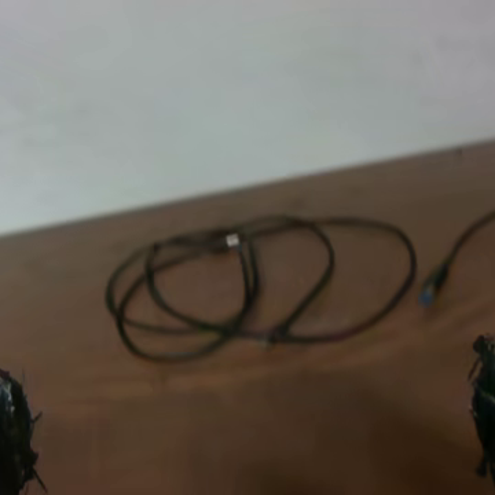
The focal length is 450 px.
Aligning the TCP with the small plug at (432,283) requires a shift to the right.
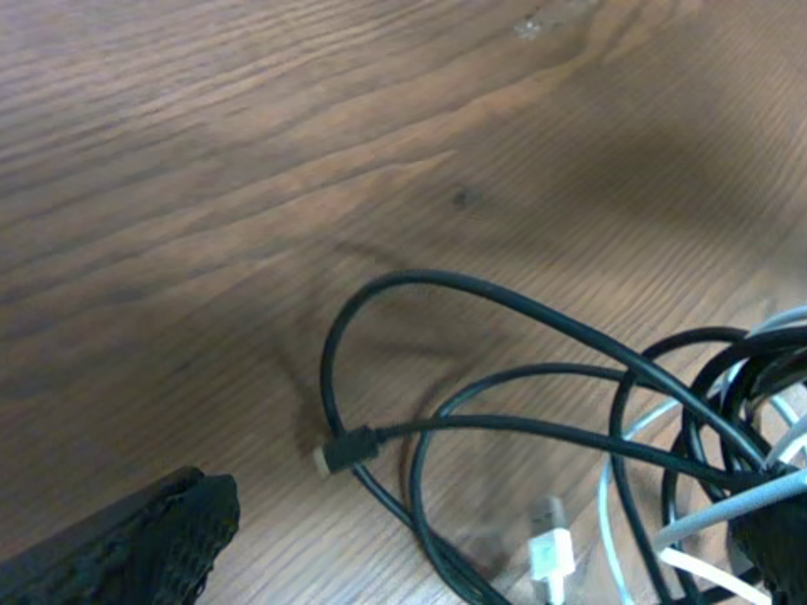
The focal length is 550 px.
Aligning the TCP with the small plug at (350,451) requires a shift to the left.
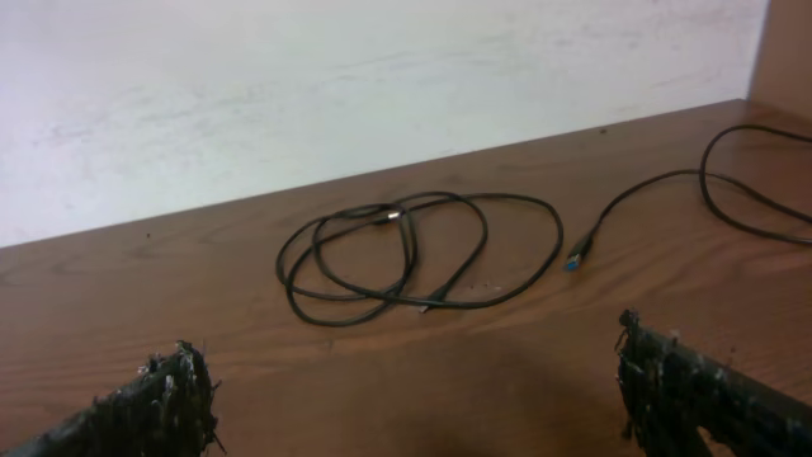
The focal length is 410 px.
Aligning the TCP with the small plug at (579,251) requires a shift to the right.
